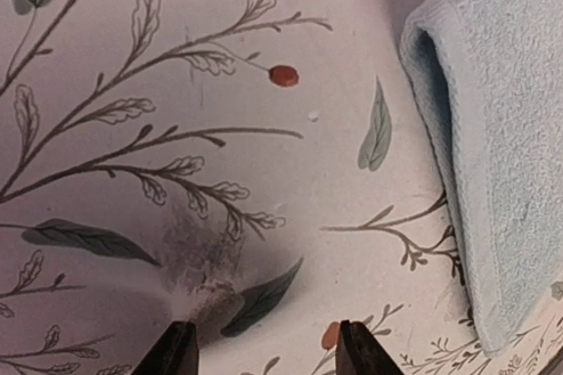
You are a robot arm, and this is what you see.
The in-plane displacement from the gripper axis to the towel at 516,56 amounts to 9.0 cm right and 6.4 cm up.
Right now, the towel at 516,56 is 12.5 cm from the gripper tips.
